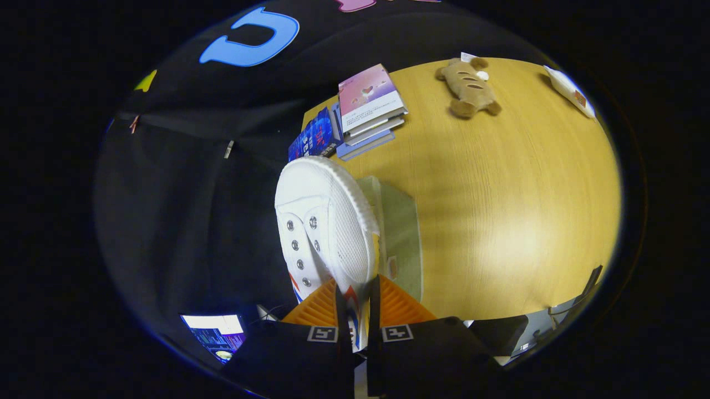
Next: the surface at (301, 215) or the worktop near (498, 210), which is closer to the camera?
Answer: surface at (301, 215)
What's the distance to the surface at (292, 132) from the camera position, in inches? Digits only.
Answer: 37
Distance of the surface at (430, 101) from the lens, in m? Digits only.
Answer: 0.38
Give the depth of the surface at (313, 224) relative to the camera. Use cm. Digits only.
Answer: 13
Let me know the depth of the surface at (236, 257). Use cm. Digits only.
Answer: 75
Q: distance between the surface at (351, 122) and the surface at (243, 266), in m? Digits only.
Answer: 0.92
